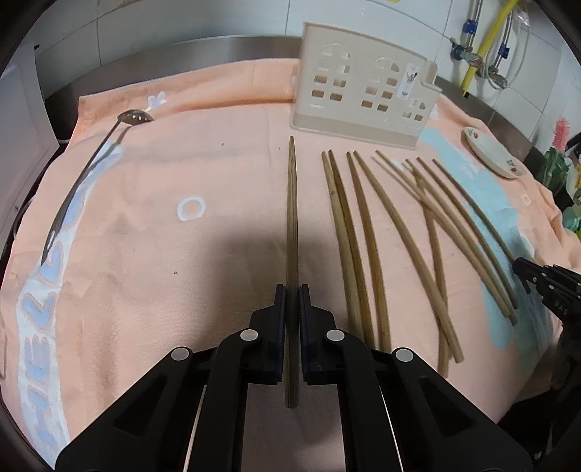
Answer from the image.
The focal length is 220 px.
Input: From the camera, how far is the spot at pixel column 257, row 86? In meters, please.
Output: Estimated at 0.281 meters.
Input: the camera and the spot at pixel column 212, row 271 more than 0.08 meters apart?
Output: Yes
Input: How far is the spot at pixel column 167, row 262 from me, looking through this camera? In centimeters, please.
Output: 13.8 centimeters from the camera.
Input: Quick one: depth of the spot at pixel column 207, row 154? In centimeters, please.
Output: It's 21.1 centimeters away.
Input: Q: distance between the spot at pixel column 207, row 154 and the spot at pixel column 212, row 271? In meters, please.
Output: roughly 0.134 meters
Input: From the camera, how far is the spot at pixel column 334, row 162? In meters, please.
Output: About 0.224 meters.
